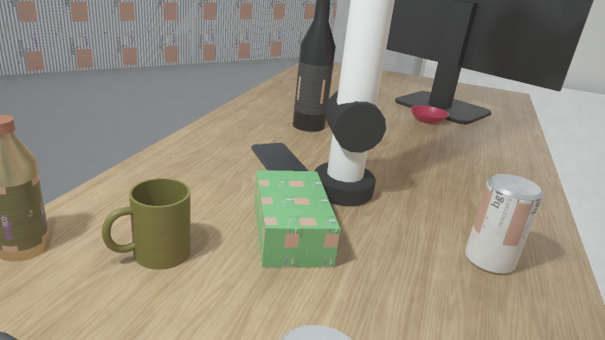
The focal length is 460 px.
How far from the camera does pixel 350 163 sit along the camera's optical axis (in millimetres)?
742

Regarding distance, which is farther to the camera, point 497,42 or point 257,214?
point 497,42

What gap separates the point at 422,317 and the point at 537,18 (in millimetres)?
845

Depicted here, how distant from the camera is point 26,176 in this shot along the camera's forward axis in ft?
1.68

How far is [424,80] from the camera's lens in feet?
5.13

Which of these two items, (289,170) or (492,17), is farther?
(492,17)

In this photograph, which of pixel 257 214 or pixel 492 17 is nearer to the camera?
pixel 257 214

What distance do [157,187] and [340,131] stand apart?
0.28 metres

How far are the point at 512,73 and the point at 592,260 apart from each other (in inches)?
48.09

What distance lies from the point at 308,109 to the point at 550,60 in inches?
22.41

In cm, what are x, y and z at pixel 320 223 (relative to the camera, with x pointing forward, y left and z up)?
(58.5, -2.2, -6.8)

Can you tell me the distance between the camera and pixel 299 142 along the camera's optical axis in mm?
978

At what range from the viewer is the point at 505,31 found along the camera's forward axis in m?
1.14

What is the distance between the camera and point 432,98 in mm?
1282

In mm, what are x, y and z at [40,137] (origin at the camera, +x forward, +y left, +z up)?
(2473, 1469, 184)

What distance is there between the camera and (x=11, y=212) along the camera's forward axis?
20.29 inches

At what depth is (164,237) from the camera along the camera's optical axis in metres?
0.54
